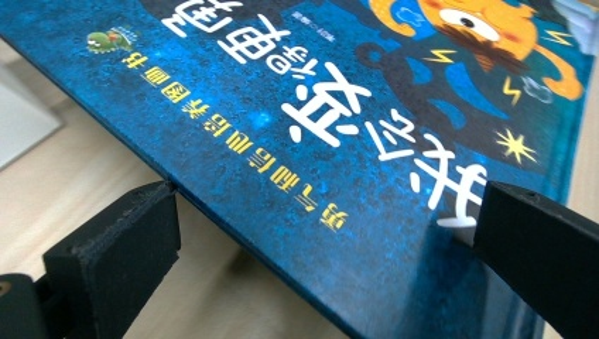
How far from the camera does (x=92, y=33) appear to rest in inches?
4.33

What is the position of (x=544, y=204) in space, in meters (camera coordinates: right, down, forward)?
(0.058, 0.008, 0.072)

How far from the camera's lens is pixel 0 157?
12.4cm

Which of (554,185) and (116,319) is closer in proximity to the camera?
(116,319)

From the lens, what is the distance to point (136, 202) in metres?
0.07

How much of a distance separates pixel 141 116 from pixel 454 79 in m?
0.14

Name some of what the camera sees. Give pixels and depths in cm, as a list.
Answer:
- book [297,127]: 10.4 cm

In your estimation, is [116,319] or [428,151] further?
[428,151]

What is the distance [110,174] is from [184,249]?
1.84 inches

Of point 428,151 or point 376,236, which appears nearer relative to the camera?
point 376,236

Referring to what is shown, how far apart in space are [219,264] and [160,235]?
0.05 metres

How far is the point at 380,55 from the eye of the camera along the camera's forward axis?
15.1cm

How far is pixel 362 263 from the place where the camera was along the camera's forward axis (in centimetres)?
8.5

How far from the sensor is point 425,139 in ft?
0.39

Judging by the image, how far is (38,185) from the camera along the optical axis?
123mm

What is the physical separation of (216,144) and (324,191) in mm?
36

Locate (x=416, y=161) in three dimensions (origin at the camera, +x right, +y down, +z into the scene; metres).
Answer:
(0.041, -0.003, 0.108)

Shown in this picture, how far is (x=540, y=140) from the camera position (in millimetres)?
138
